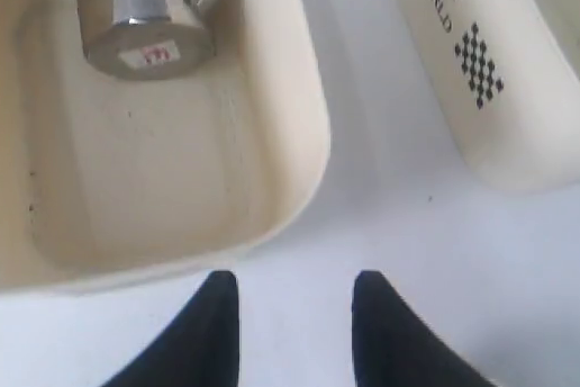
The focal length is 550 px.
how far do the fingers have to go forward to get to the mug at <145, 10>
22.7 cm
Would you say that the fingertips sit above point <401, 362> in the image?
yes
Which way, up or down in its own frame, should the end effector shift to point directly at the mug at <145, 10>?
up
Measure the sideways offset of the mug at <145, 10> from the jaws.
left: 8.4 cm
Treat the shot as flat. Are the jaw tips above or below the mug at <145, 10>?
below
